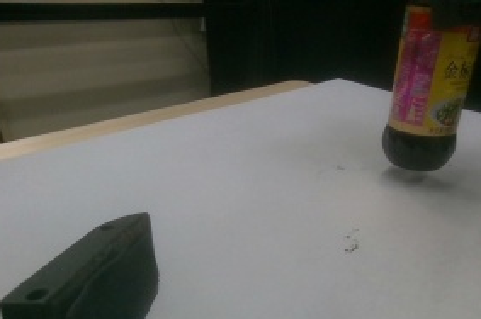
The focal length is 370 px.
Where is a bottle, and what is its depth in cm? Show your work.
Pixel: (439, 51)
Opposite edges: (415, 168), (443, 28)
Apparent span = √((443 − 415)² + (168 − 28)²) = 143 px
True span ≈ 11.4 cm
Distance from the camera = focal length × true span ÷ apparent span = 370 × 11.4 ÷ 143 = 29.5 cm
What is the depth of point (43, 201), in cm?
28.8
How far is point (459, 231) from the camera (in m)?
0.289
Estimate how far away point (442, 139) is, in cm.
31.7
